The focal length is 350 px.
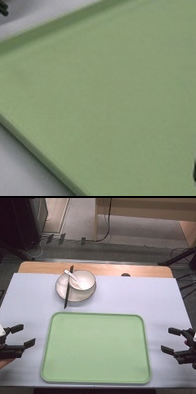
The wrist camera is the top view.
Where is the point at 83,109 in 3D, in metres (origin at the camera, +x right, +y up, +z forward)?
(-0.011, -0.008, 0.239)

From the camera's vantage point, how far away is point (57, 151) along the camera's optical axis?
20.7cm

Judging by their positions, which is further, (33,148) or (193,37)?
(193,37)

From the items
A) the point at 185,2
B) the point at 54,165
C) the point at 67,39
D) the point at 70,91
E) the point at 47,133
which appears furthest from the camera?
the point at 185,2

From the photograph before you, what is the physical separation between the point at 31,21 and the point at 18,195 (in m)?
0.175

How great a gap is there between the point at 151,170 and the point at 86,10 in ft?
0.551

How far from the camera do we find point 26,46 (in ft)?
0.896

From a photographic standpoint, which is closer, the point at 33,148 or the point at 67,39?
the point at 33,148

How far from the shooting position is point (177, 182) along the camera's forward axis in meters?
0.214

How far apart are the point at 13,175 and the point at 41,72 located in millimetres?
89

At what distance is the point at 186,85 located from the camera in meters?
0.289

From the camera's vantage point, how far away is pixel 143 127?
0.241 m

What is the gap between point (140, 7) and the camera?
0.366 m

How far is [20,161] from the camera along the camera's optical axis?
0.201 m

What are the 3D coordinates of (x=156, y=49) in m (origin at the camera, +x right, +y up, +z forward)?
(0.048, 0.041, 0.316)

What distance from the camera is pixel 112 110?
245mm

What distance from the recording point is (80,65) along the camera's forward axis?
0.898 ft

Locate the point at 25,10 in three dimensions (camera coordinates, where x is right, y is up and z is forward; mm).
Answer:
(-68, 81, 324)

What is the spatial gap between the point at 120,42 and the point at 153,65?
3.5 centimetres

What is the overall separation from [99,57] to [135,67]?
2.9 centimetres

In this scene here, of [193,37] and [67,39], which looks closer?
[67,39]

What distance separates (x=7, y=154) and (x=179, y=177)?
4.05 inches

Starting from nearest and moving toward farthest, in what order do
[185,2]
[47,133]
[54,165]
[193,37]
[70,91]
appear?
[54,165] < [47,133] < [70,91] < [193,37] < [185,2]
